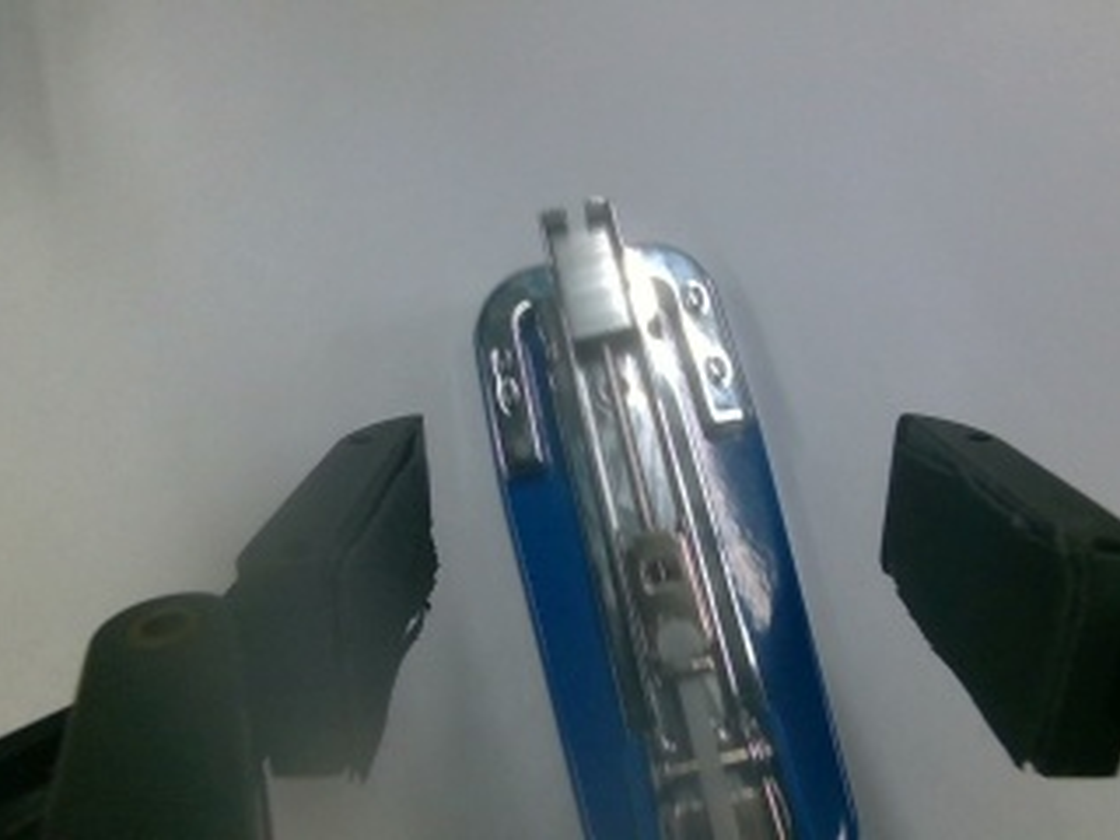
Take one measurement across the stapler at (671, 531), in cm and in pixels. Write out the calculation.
Physical span ≈ 5.2 cm
Edge pixels: (521, 568), (779, 505)
Apparent span = √((779 − 521)² + (568 − 505)²) = 266 px
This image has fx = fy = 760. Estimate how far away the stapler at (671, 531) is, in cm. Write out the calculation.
Distance from the camera = focal length × physical span / apparent span = 760 × 5.2 / 266 = 14.9 cm
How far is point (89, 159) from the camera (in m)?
0.22
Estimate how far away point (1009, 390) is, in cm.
16.4
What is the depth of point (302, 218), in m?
0.20
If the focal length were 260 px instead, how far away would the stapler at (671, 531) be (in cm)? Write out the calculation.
Distance from the camera = focal length × physical span / apparent span = 260 × 5.2 / 266 = 5.1 cm
